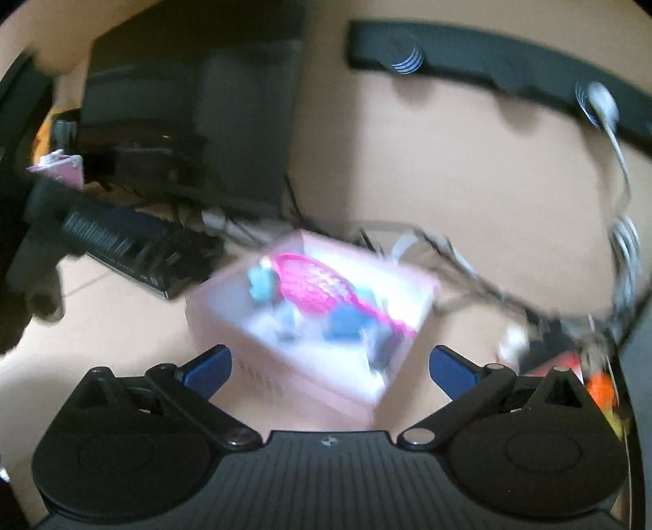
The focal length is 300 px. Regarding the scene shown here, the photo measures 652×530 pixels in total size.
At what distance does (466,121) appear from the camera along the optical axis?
0.341 meters

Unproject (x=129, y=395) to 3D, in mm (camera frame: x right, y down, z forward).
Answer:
(-57, 34, 71)

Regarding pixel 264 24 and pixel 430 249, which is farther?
pixel 430 249

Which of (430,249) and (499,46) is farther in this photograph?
(430,249)

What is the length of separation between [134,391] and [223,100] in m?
0.421

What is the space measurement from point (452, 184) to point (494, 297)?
17.1cm

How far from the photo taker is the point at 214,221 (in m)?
0.553

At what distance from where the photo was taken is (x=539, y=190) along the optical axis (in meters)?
0.326

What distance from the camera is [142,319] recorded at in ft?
1.100

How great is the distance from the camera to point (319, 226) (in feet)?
1.696

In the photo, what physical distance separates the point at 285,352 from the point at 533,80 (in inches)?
17.24

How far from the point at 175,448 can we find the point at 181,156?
1.655 feet

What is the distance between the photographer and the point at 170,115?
42.2cm

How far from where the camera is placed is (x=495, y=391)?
71 mm

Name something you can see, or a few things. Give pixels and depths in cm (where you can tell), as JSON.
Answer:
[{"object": "pig toy", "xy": [260, 283], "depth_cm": 34.0}, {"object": "pink net scoop", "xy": [314, 283]}]

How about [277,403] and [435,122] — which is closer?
[277,403]

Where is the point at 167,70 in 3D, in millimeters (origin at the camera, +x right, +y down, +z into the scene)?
(-274, -357, 389)

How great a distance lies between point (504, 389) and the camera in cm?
7.3
